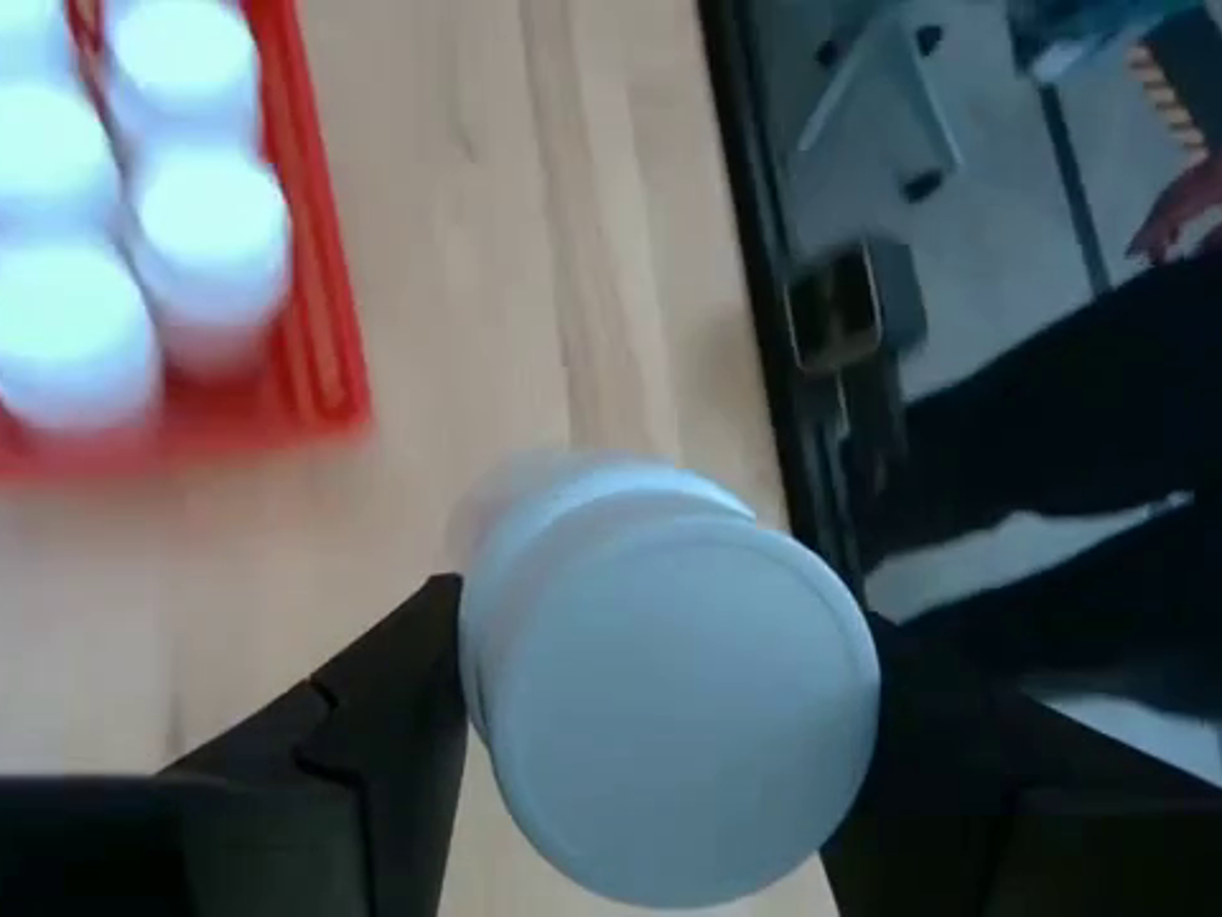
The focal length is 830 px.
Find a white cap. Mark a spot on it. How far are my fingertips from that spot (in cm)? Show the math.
Where the fingertips would meet: pixel (596, 609), depth: about 11.0 cm
White cap: pixel (57, 314), depth: about 18.6 cm
Ahead = object depth - fingertip depth = 18.6 - 11.0 = 7.6 cm
Right of the fingertips: about -11.5 cm
Down from the fingertips: about -5.3 cm
Distance = sqrt(ahead^2 + right^2 + down^2) = sqrt(7.6^2 + (-11.5)^2 + (-5.3)^2) = 14.8 cm
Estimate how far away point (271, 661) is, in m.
0.253
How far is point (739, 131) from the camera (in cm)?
37.5
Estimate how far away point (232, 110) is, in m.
0.208
